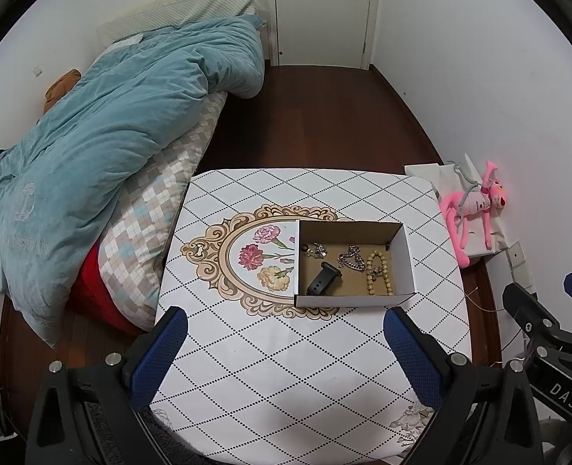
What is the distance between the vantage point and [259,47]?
1.086m

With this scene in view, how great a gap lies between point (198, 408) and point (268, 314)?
197 mm

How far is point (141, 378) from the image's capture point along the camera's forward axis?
6.0cm

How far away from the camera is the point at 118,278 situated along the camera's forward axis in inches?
14.37

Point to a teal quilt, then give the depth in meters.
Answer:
[86,149], 0.331 meters

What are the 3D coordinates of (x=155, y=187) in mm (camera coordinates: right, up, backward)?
(-289, 101, -470)

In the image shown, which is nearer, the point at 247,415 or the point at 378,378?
the point at 247,415

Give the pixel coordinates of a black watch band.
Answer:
(323, 283)

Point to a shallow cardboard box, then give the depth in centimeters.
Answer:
(403, 252), 35.3 centimeters

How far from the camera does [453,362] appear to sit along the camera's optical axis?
0.060 m

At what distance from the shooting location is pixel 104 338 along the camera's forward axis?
72.6cm

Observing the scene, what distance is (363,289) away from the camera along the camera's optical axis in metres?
0.377

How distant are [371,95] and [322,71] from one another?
554 mm

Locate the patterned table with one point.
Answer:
(282, 363)

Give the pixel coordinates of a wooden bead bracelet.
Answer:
[378,267]

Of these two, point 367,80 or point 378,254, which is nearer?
point 378,254

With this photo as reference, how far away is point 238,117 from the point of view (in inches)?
54.51

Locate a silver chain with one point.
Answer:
(351,260)

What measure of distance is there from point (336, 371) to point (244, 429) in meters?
0.169

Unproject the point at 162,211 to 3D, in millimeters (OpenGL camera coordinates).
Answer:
(-260, 45, -459)

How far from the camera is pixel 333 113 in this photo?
4.577 feet

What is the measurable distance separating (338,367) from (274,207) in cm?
31.1

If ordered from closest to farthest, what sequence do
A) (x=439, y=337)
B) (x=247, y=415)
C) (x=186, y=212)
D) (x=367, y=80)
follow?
1. (x=247, y=415)
2. (x=439, y=337)
3. (x=186, y=212)
4. (x=367, y=80)
